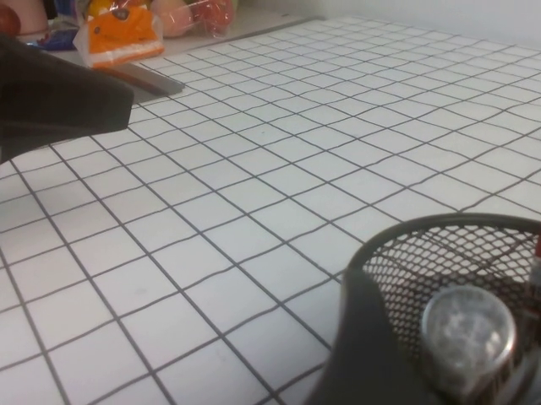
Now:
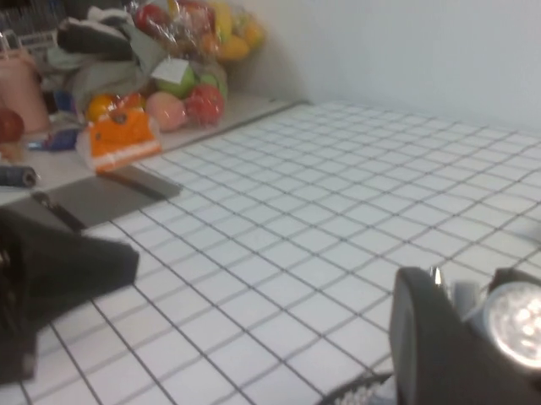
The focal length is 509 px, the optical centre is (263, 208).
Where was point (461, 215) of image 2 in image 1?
[485, 121]
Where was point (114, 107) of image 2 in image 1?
[116, 7]
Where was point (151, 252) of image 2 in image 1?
[149, 141]
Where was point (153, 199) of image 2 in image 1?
[153, 95]
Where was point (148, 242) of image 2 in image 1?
[146, 132]
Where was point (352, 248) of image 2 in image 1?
[366, 146]
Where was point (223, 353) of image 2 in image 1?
[220, 231]
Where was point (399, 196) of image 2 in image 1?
[418, 102]
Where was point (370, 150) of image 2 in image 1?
[389, 61]
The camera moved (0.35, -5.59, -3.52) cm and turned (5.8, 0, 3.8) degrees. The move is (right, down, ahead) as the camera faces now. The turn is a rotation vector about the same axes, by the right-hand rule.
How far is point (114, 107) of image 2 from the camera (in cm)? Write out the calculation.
Match in image 1: (116, 7)
Lens distortion: small
Without the rotation = (116, 7) rotated by (-5.8, 0, -3.8) degrees = (110, 74)
Parallax in y = 74 - 107 = -33 px
Pixels from centre = 74 - 208 = -134 px
Depth = (focal length * move down - pixels from centre * move ahead) / parallax = (509 * (-5.59) - (-134) * (-3.52)) / (-33) = (-2845.31 - 471.68) / (-33) = -3316.99 / (-33) = 100.5 cm
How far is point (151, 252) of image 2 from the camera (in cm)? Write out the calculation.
Match in image 1: (149, 141)
Lens distortion: small
Without the rotation = (149, 141) rotated by (-5.8, 0, -3.8) degrees = (147, 200)
Parallax in y = 200 - 252 = -52 px
Pixels from centre = 200 - 208 = -8 px
Depth = (focal length * move down - pixels from centre * move ahead) / parallax = (509 * (-5.59) - (-8) * (-3.52)) / (-52) = (-2845.31 - 28.16) / (-52) = -2873.47 / (-52) = 55.3 cm
